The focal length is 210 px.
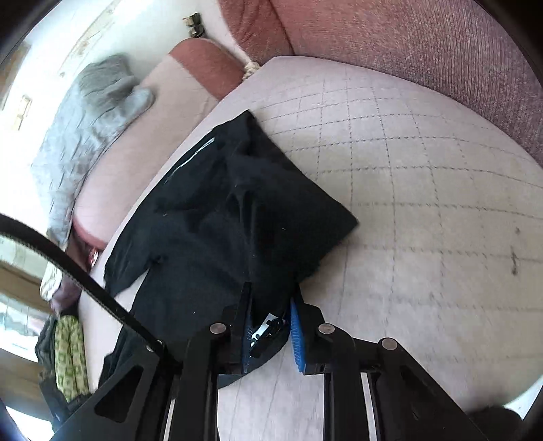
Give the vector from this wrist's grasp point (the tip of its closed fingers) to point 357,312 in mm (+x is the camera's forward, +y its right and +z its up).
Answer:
(47, 84, -39)

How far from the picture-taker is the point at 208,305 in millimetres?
221

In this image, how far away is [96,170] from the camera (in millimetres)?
471

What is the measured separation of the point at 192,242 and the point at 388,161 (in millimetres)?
261

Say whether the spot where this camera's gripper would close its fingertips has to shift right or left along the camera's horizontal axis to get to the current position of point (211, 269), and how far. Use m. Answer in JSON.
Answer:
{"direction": "left", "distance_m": 0.067}

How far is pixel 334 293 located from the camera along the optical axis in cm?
19.4

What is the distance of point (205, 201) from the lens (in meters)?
0.278

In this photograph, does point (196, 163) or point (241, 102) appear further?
point (241, 102)

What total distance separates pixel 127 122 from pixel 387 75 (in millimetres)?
600

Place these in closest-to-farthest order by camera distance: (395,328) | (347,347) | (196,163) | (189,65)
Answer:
(347,347) → (395,328) → (196,163) → (189,65)

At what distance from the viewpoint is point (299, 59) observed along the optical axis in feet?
1.252

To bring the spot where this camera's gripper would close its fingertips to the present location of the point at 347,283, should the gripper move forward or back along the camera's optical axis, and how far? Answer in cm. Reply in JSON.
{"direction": "forward", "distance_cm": 6.2}

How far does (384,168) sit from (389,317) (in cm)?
16.3

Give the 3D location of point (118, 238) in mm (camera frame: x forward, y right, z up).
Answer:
(419, -369, -13)

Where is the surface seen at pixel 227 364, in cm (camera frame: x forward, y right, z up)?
(6.2, -1.4, -4.6)

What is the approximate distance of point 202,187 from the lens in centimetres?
29.1

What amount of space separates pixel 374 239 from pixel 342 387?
0.565ft

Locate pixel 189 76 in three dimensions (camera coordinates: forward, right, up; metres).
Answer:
(0.407, -0.208, 0.414)

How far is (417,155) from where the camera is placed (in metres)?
0.189

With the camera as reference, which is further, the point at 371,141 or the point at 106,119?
the point at 106,119

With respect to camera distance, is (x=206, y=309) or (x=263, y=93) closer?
(x=206, y=309)

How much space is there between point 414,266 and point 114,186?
0.743 metres

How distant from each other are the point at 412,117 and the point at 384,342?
291 mm

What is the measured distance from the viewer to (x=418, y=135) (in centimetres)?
19.4

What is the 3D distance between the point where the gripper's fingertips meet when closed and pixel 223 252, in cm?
11.6

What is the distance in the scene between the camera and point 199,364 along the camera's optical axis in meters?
0.055

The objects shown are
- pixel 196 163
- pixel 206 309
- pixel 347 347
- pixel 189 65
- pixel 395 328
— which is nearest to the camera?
pixel 347 347
